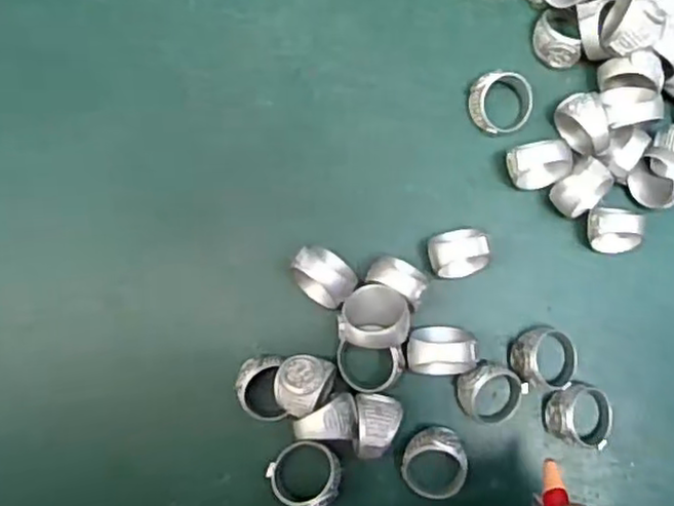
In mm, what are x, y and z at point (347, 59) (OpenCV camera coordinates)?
(5, -82, 302)

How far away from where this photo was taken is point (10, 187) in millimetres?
301

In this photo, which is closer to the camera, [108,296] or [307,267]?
[307,267]

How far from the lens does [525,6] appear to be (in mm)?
297

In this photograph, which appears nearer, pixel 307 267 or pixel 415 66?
pixel 307 267

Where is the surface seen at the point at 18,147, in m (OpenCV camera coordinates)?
(-0.124, -0.042, 0.302)

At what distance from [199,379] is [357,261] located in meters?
0.077

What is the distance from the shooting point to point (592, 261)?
0.287 meters

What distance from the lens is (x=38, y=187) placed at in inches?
11.79

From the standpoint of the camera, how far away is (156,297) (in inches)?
11.60

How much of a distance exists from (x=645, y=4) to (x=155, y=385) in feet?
0.795

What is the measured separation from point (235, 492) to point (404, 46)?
0.637 feet

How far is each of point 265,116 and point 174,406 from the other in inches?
4.79

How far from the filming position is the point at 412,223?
0.293m

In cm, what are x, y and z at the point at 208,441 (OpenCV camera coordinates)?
(-4.8, 7.3, 28.4)

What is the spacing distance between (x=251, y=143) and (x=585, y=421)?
17.9cm

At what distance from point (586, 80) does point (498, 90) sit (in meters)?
0.040

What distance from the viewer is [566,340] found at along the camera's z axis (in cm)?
28.0

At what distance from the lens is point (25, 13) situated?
12.28 inches

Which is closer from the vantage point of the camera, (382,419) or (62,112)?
(382,419)

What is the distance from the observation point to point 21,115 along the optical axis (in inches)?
11.99
